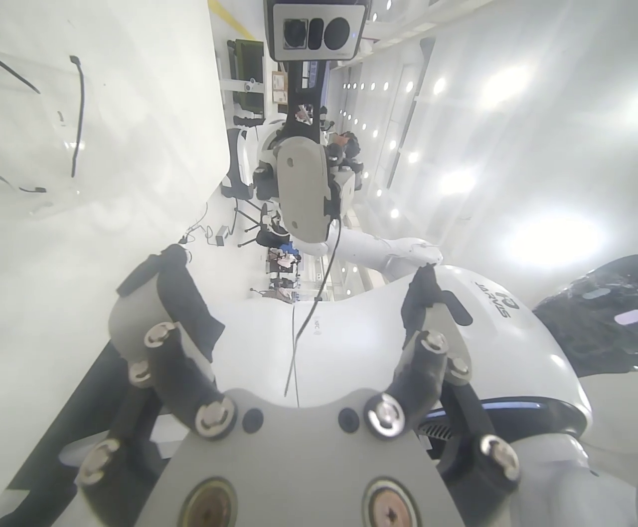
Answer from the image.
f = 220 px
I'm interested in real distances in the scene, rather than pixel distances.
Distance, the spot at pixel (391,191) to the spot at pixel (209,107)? My estimate is 557.7 cm.
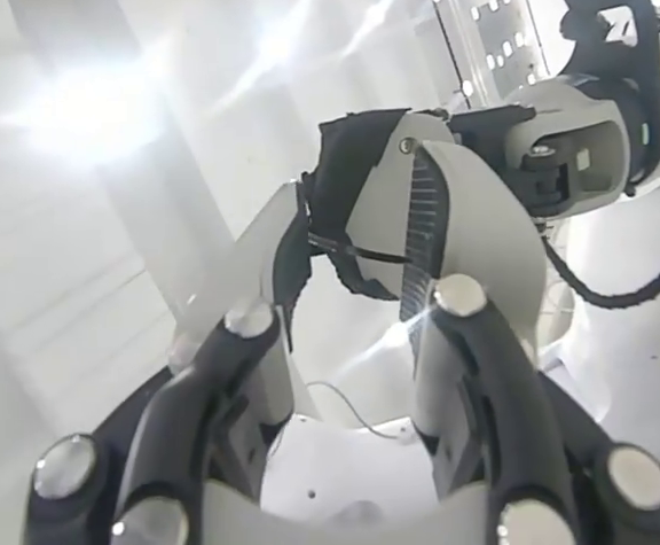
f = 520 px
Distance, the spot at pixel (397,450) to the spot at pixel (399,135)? My estimate is 36.0 cm.
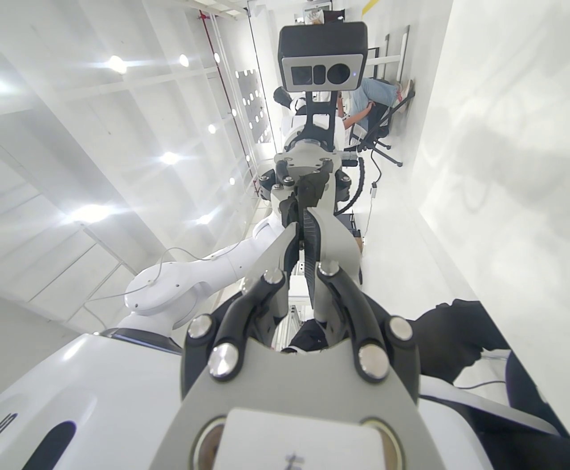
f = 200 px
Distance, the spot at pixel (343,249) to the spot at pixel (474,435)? My estimate is 35.3 cm.
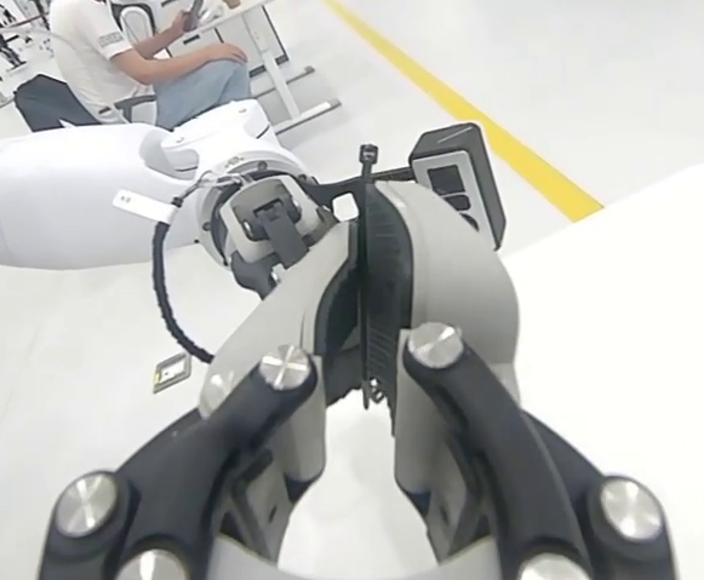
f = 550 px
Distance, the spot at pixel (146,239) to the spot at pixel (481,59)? My estimate is 260.6 cm.
